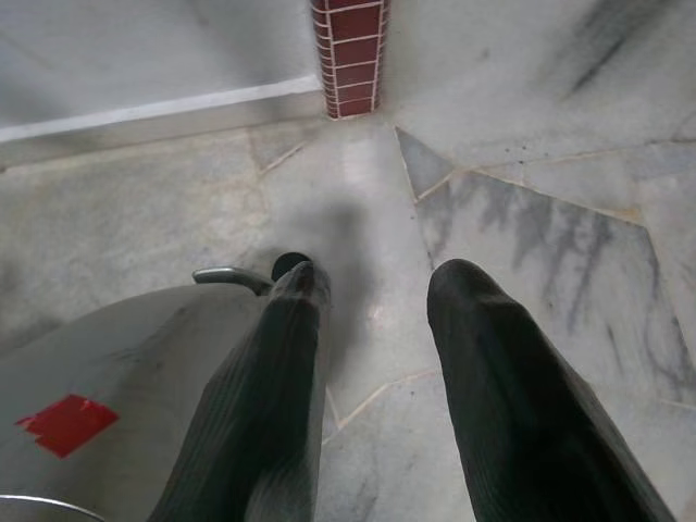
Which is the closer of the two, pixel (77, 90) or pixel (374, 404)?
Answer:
Pixel (77, 90).
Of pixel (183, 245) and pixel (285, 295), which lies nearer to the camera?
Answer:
Pixel (285, 295).
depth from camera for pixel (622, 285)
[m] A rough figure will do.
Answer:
Approx. 0.64 metres.
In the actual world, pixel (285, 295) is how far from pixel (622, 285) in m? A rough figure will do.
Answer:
Approx. 0.69 metres.
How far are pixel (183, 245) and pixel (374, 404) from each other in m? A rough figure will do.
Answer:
Approx. 0.36 metres.
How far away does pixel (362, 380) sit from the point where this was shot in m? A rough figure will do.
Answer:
Approx. 0.63 metres.
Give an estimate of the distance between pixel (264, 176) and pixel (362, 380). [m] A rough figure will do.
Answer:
Approx. 0.33 metres.
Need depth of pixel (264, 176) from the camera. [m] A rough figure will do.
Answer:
Approx. 0.65 metres.
